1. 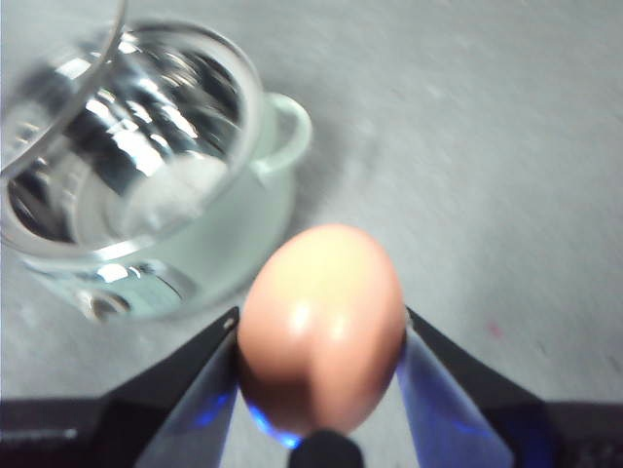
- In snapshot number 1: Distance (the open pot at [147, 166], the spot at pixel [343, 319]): 0.424 m
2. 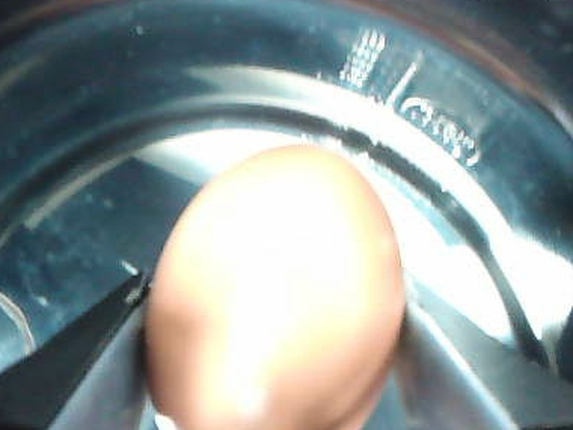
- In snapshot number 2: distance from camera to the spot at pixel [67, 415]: 0.090 m
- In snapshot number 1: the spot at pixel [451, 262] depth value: 0.402 m
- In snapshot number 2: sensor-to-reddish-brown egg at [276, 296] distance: 0.103 m
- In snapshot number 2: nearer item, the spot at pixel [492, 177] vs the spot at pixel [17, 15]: the spot at pixel [17, 15]
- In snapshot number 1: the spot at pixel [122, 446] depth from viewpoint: 0.062 m
